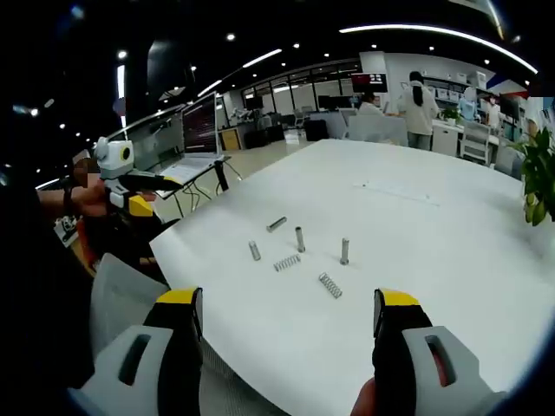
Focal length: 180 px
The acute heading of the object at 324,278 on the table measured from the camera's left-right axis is 64 degrees.
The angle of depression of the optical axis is 31 degrees.
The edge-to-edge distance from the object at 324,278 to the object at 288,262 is 2.5 inches.
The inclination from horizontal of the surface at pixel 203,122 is 79 degrees.
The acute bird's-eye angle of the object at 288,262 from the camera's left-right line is 22 degrees.
